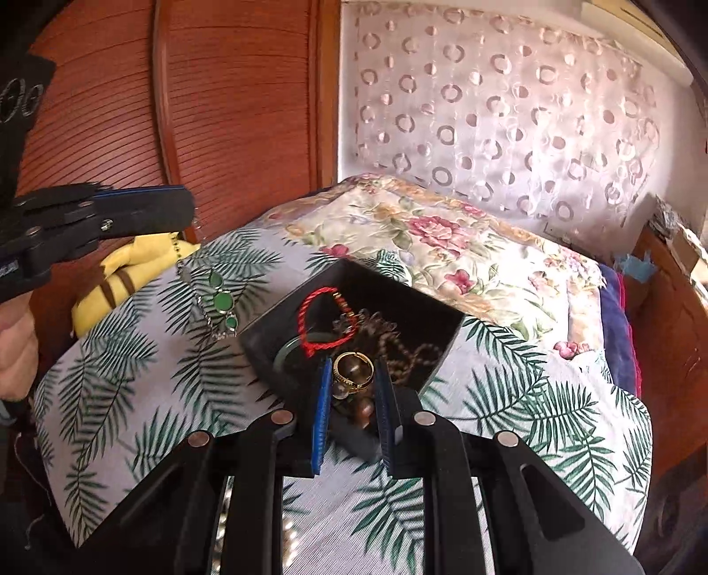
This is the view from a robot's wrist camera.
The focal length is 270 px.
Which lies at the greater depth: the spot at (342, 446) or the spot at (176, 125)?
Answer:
The spot at (176, 125) is further.
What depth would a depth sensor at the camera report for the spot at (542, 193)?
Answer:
143.6 cm.
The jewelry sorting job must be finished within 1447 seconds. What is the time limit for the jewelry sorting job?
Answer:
1447 seconds
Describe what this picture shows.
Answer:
A black gripper holds a gold ring over an open black box of jewelry on a bed with a palm-leaf cover, while another gripper at the left holds a necklace with green stones.
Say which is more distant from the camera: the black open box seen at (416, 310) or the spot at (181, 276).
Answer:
The spot at (181, 276) is deeper.
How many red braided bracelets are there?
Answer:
One
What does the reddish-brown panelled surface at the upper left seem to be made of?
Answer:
Wood
